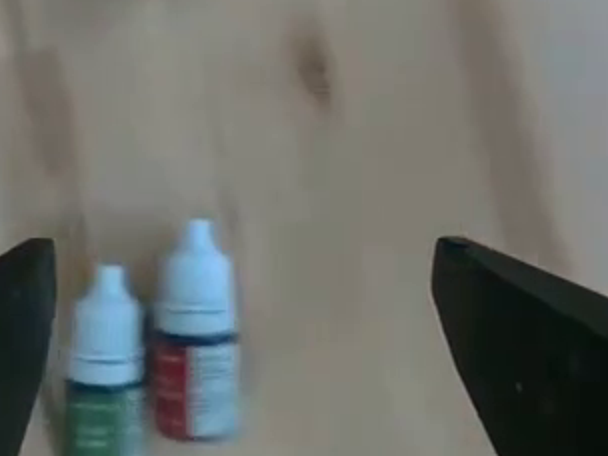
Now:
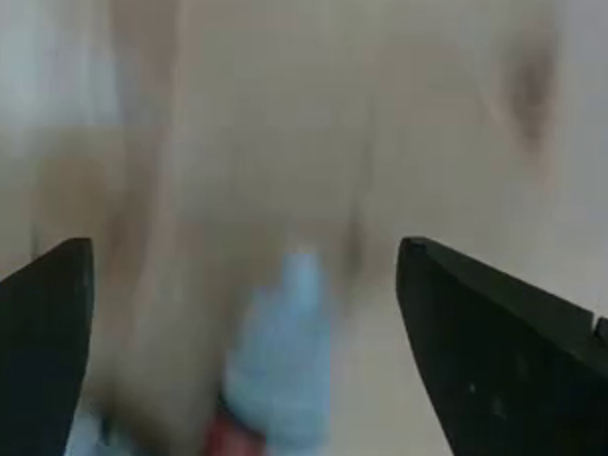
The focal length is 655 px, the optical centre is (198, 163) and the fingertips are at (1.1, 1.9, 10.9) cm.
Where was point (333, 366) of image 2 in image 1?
[237, 287]
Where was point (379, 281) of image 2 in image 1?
[253, 227]
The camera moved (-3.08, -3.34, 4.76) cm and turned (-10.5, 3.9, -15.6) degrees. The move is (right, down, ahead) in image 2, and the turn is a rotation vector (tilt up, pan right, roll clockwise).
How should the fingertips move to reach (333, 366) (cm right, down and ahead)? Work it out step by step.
Same point in image 1: (237, 287)
Lens distortion: small
Without the rotation = (237, 287) rotated by (10.5, -3.9, 15.6) degrees = (174, 167)
Parallax in y = 167 - 366 = -199 px
Pixels from centre = 167 - 163 = 4 px
Depth = (focal length × move down - pixels from centre × move ahead) / parallax = (655 × (-3.34) - 4 × 4.76) / (-199) = (-2187.7 - 19.04) / (-199) = -2206.74 / (-199) = 11.1 cm
Right of the camera = (x - centre x) × depth / focal length = (333 - 198) × 11.1 / 655 = 2.3 cm
Down from the camera = (y - centre y) × depth / focal length = (366 - 163) × 11.1 / 655 = 3.4 cm
Offset = (right, down, depth) - fingertips = (2.3, 3.4, 11.1) - (1.1, 1.9, 10.9) = (1.2, 1.5, 0.2) cm
If I closed now, would that point be between the fingertips? maybe
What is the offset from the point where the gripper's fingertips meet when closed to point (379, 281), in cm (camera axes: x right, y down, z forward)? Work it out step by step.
Same point in image 1: (253, 227)
Lens distortion: small
Without the rotation = (253, 227) rotated by (10.5, -3.9, 15.6) degrees = (206, 114)
Parallax in x = 206 - 379 = -173 px
Pixels from centre = 206 - 198 = 8 px
Depth = (focal length × move right - pixels from centre × move ahead) / parallax = (655 × (-3.08) - 8 × 4.76) / (-173) = (-2017.4 - 38.08) / (-173) = -2055.48 / (-173) = 11.9 cm
Right of the camera = (x - centre x) × depth / focal length = (379 - 198) × 11.9 / 655 = 3.3 cm
Down from the camera = (y - centre y) × depth / focal length = (281 - 163) × 11.9 / 655 = 2.1 cm
Offset = (right, down, depth) - fingertips = (3.3, 2.1, 11.9) - (1.1, 1.9, 10.9) = (2.2, 0.2, 1.0) cm
If I closed now, would that point be between the fingertips? maybe
